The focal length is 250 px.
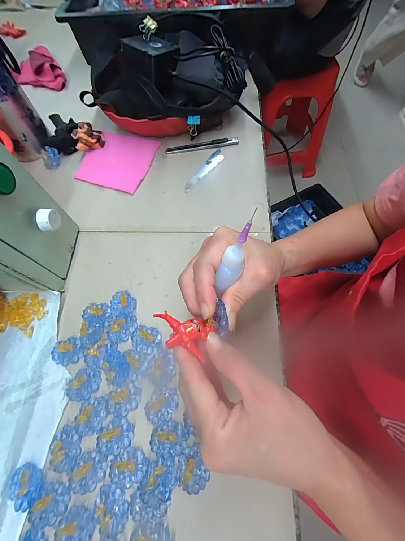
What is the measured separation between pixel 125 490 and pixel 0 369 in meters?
0.184

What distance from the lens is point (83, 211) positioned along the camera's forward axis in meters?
0.379

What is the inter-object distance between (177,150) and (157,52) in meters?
0.144

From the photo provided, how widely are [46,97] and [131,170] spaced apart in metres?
0.324

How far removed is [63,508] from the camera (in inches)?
9.08

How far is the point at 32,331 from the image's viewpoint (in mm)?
292

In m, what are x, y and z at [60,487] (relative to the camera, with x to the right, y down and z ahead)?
(-0.137, 0.208, 0.236)

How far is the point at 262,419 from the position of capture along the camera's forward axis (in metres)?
0.149

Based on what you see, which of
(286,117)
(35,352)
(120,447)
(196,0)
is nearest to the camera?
(120,447)

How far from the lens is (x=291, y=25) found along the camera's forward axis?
0.712m

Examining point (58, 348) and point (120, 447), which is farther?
point (58, 348)

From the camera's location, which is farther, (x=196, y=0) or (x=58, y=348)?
(x=196, y=0)

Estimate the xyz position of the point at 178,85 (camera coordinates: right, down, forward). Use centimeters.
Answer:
(-4.2, -31.5, 41.7)

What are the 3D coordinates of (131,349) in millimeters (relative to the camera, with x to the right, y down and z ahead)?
(-83, 93, 286)

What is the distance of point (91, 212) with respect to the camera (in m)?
0.376

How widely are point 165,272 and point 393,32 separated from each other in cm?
171.5

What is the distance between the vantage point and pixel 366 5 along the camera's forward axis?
2.454ft

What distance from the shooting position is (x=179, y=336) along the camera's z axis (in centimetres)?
18.3

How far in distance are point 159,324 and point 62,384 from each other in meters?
0.125

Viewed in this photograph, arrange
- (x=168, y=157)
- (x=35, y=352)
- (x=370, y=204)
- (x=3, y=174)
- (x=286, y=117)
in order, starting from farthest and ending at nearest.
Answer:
1. (x=286, y=117)
2. (x=168, y=157)
3. (x=370, y=204)
4. (x=35, y=352)
5. (x=3, y=174)

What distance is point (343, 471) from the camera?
0.149 meters

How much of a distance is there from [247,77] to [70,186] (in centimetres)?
36.1

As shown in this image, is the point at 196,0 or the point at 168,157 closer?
the point at 168,157
